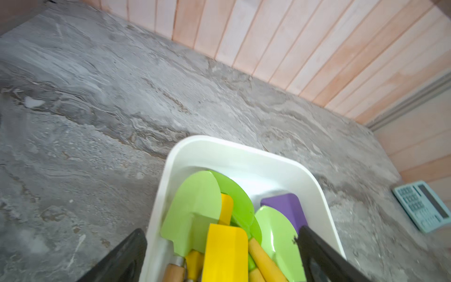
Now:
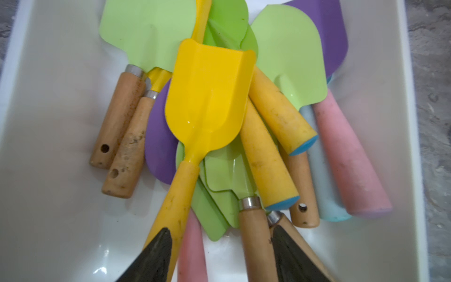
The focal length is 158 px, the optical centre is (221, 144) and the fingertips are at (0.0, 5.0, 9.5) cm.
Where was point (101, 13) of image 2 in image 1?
[164, 217]
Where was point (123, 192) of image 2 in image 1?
out of view
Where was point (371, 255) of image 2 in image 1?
out of view
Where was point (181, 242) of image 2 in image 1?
out of view
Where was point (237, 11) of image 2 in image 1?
[247, 207]
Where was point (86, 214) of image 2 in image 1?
out of view
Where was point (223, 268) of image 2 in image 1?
out of view
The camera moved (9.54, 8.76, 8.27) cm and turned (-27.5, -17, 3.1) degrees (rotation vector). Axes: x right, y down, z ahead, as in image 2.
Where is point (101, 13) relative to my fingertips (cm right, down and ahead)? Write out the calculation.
In image 1: (164, 217)
Lens distortion: small, but non-square pixels can throw off triangulation
Estimated depth ≈ 13.8 cm
Right of the camera ≈ -10.5 cm
Down from the camera ≈ -10.7 cm
From the fingertips = (right, down, depth) − fingertips = (-10.5, -10.7, 13.8) − (0.0, 5.0, 9.5) = (-10.5, -15.7, 4.3) cm
Would the fingertips close on that exact spot? no
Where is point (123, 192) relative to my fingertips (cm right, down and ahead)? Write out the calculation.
In image 1: out of view, so can't triangulate
Estimated depth ≈ 11.6 cm
Right of the camera ≈ -7.2 cm
Down from the camera ≈ 3.3 cm
From the fingertips = (right, down, depth) − fingertips = (-7.2, 3.3, 11.6) − (0.0, 5.0, 9.5) = (-7.2, -1.7, 2.1) cm
Would the fingertips close on that exact spot? no
